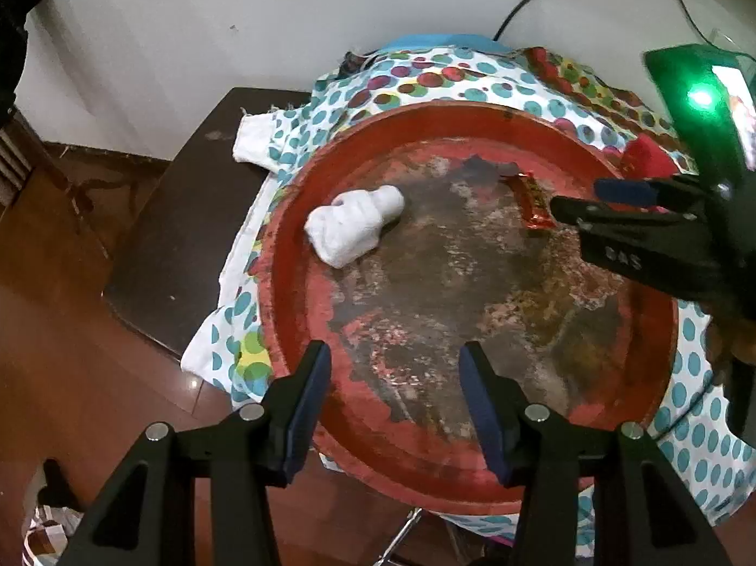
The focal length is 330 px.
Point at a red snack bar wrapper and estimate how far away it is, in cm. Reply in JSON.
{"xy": [532, 204], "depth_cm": 25.3}
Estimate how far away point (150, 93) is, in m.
0.640
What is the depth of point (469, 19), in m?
0.356
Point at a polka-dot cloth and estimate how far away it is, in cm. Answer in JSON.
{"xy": [453, 74], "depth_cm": 32.0}
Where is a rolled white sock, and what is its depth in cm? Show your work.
Position in the image: (353, 220)
Opposite edges: (340, 193), (374, 248)
Size in the image = sqrt((374 - 340)^2 + (248 - 193)^2) = 65 px
True size: about 4.5 cm
Distance from the camera = focal length * true size / size in the image = 330 * 4.5 / 65 = 22.8 cm
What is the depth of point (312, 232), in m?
0.215
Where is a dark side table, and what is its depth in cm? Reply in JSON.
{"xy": [182, 232], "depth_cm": 41.9}
